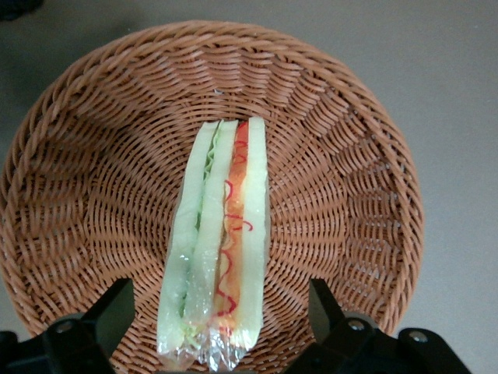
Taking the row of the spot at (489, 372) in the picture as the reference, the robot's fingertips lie above it.
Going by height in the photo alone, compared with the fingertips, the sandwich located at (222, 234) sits higher.
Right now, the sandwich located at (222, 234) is 3 cm from the gripper tips.
